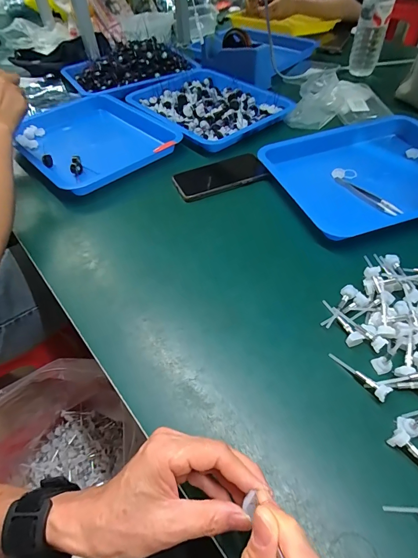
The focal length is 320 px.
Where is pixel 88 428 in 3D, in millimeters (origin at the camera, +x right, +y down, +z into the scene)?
(-306, 379, 825)

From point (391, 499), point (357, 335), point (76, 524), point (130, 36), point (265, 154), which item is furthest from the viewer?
point (130, 36)

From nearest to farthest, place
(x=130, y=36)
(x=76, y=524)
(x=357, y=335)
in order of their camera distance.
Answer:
(x=76, y=524)
(x=357, y=335)
(x=130, y=36)

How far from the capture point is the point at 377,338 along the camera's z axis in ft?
1.176

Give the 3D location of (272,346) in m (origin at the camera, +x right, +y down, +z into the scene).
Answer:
(0.073, 0.077, 0.374)

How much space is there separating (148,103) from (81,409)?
0.789 meters

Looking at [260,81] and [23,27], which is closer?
[260,81]

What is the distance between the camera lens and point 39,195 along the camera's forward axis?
593 mm

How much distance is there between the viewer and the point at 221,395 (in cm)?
34.1

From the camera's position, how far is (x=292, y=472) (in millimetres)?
293

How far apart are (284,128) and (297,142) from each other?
0.128m

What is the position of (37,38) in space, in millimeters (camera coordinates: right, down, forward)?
(-529, -743, 1004)

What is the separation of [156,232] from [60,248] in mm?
145

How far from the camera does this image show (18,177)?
0.636m

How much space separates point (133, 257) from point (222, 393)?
235 millimetres

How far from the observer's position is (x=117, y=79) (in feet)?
2.705

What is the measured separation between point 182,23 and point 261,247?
96.6 centimetres

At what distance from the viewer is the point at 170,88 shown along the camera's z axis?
2.653ft

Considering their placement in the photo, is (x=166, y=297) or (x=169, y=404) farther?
(x=166, y=297)

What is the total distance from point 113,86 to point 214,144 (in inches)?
14.78

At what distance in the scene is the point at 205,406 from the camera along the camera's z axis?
0.334 m

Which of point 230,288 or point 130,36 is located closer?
point 230,288

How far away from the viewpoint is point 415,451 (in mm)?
289
